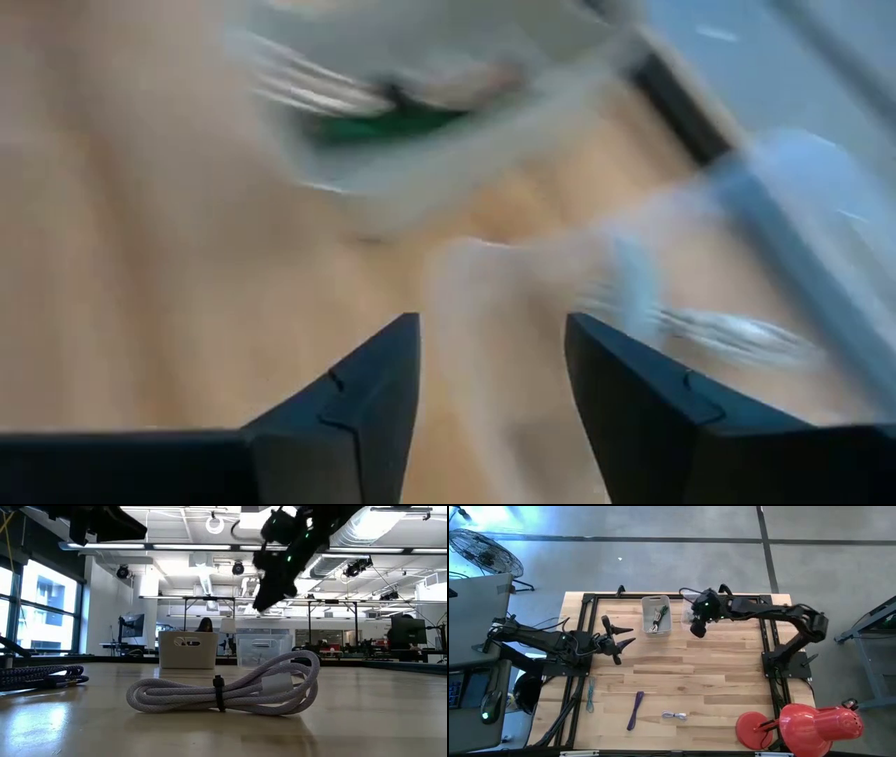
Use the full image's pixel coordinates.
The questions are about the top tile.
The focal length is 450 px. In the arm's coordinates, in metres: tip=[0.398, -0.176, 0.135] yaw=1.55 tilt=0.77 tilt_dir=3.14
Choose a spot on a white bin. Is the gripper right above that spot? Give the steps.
White bin: at (422, 98)
Where the gripper would land: (480, 396)
Error right in the picture ~ -0.035 m
Error up in the picture ~ 0.173 m
Picture right, in the arm's axes = (cos(yaw), sin(yaw)) = (cos(1.55), sin(1.55)) = (0.021, 1.000)
Picture up, in the arm's axes = (-sin(yaw), cos(yaw)) = (-1.000, 0.021)
Move = error right * picture right + error up * picture up = -0.035 * (0.021, 1.000) + 0.173 * (-1.000, 0.021) = (-0.174, -0.031) m
New position = tip + move = (0.398, -0.176) + (-0.174, -0.031) = (0.224, -0.207) m
Length of the move = sqrt((-0.174)**2 + (-0.031)**2) = 0.177 m
Lined up (within 0.02 m)? 0.177 >= 0.02, so no
